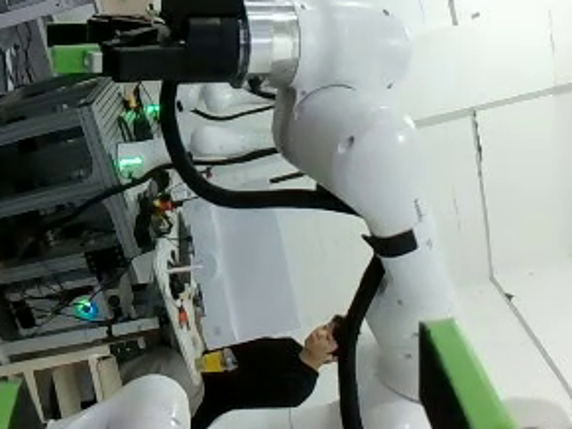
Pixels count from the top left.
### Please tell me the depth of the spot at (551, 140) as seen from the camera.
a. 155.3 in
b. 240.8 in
a

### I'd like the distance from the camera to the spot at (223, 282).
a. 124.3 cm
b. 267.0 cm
b

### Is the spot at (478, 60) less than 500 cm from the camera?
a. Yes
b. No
a

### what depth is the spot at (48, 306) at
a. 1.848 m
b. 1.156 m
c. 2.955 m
c

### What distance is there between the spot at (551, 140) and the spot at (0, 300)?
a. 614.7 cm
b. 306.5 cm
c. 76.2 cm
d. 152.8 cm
b

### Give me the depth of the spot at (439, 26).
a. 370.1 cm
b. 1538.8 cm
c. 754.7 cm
a

